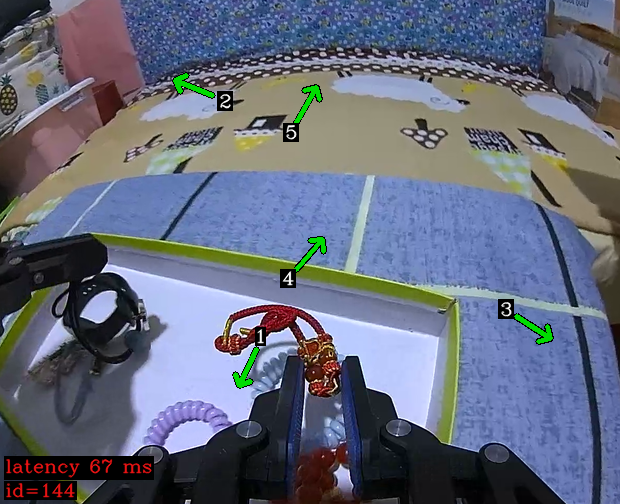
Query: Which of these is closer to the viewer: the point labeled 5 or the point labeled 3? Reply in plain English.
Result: The point labeled 3 is closer.
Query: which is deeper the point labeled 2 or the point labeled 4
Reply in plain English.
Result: Probably the point labeled 2.
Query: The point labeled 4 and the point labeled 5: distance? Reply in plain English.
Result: Around 67.0 cm, point to point.
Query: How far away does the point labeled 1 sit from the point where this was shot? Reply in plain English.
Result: 15.2 cm from the camera.
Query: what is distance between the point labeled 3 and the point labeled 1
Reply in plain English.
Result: It's about 17.9 cm.
